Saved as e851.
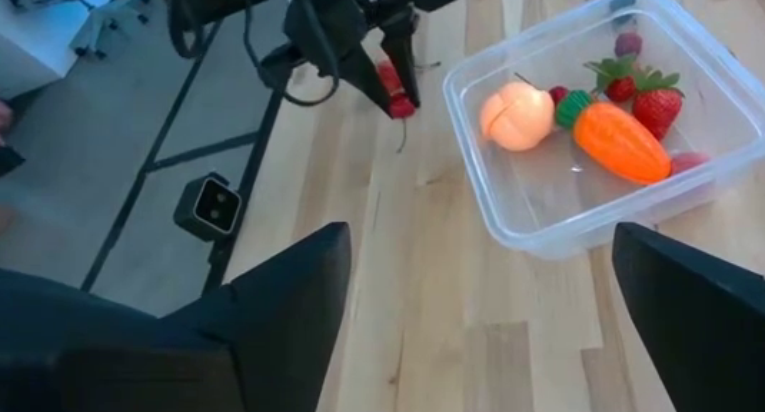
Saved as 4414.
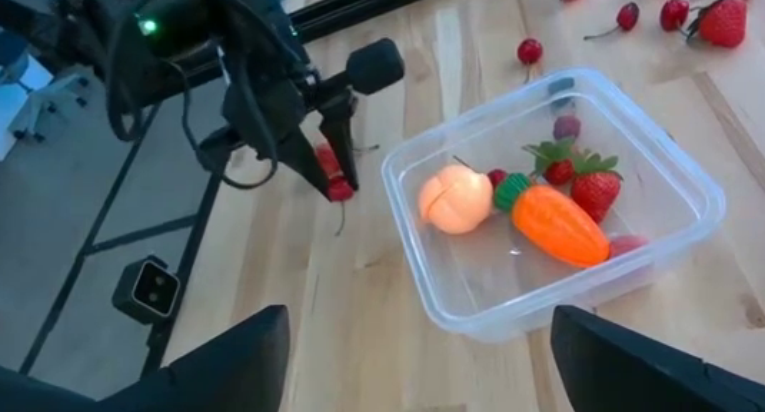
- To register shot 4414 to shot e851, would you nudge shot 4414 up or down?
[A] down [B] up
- [B]
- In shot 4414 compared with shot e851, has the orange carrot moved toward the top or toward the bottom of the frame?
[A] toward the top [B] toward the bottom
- [B]
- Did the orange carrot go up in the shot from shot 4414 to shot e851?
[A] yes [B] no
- [A]
